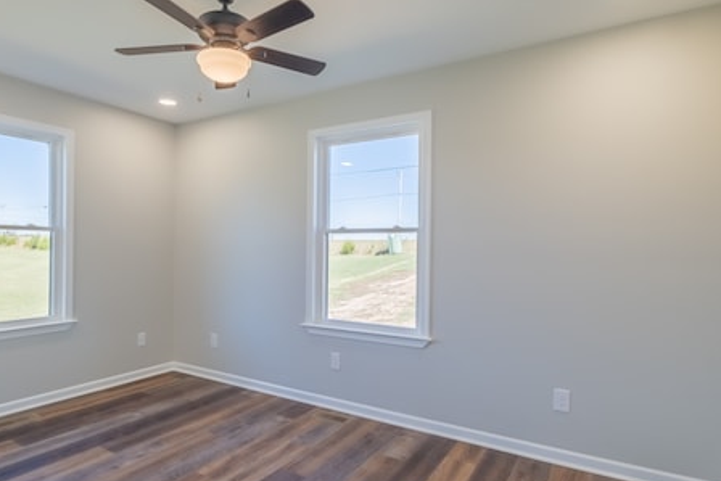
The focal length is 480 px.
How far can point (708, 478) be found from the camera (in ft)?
8.69

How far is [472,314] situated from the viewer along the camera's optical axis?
10.6 ft

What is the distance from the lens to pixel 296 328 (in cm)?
394

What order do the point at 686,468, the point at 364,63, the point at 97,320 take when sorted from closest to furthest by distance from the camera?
the point at 686,468 < the point at 364,63 < the point at 97,320

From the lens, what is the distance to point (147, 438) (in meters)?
3.01

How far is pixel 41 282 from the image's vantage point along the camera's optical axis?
3665mm

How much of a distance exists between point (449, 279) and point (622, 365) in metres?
1.09

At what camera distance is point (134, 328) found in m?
4.26

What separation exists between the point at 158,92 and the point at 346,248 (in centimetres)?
197

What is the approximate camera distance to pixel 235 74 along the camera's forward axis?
7.68 feet

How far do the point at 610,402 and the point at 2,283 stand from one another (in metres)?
4.21

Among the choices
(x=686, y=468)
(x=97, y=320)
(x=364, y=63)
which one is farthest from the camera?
(x=97, y=320)

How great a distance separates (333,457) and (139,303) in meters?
2.50

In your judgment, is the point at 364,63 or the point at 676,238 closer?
the point at 676,238

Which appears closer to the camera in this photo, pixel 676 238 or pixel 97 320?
pixel 676 238

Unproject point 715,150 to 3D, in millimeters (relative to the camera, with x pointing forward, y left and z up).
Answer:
(2671, -1806, 458)

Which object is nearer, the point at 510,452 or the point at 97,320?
the point at 510,452

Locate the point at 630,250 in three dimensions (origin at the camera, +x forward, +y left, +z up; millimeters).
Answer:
(2833, -1485, -59)

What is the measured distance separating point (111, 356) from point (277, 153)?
232 centimetres

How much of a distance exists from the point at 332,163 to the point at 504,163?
1386 millimetres

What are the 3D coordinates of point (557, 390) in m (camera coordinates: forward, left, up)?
(2.99, -1.17, -0.90)

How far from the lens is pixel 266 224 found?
4120 mm

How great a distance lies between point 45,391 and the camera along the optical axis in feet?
11.6
